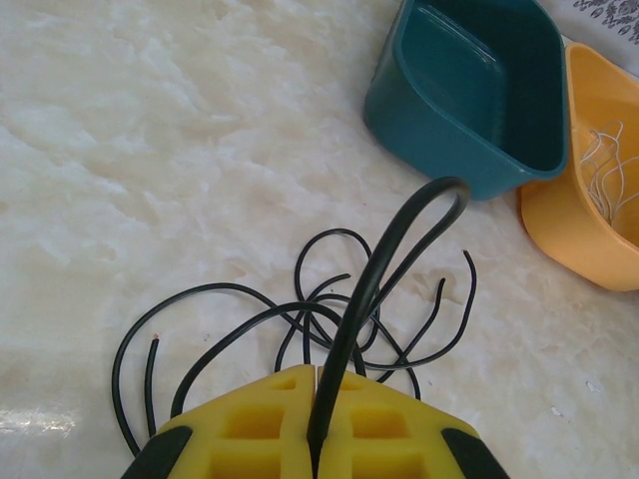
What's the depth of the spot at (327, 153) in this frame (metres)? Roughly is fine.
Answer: 0.29
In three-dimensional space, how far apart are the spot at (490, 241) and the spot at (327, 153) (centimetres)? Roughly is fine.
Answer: 16
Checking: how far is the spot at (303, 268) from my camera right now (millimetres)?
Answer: 245
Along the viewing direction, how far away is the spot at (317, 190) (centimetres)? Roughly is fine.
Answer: 27
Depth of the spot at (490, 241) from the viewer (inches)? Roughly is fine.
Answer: 13
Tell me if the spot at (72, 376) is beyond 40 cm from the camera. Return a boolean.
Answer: False
